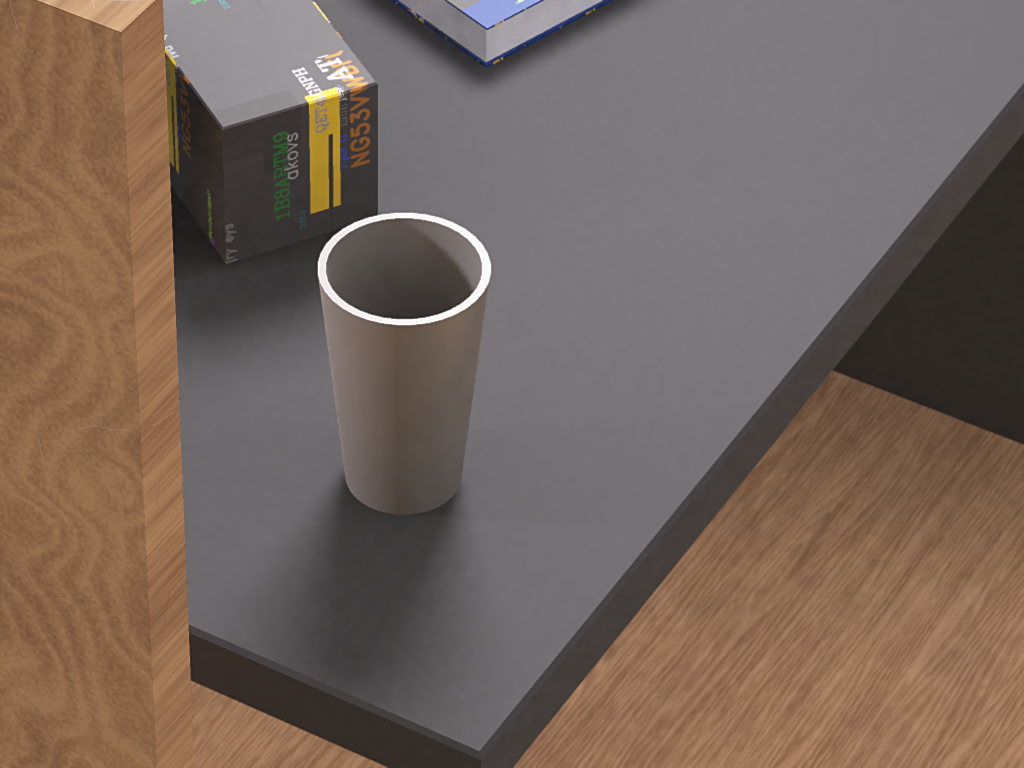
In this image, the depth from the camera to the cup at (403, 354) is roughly 1.71m.
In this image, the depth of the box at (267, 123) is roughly 1.85m.
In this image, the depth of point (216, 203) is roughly 1.87m.
